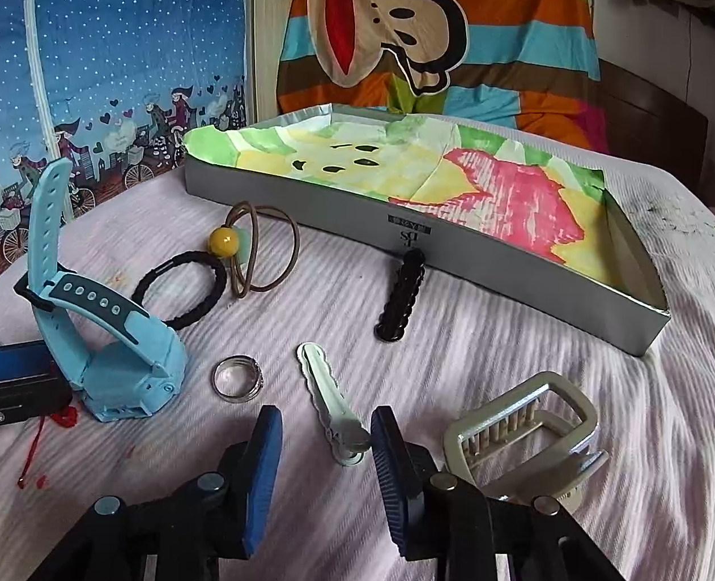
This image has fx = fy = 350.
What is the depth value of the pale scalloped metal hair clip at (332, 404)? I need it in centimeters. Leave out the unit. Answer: 13.1
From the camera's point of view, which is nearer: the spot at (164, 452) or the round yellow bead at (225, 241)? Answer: spot at (164, 452)
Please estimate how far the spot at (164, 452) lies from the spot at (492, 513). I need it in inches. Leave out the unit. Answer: 4.2
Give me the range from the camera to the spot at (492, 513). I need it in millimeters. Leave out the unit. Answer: 65
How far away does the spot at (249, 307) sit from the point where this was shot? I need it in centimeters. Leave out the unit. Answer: 16.2
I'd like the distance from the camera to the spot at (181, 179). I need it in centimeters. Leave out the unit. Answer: 25.3
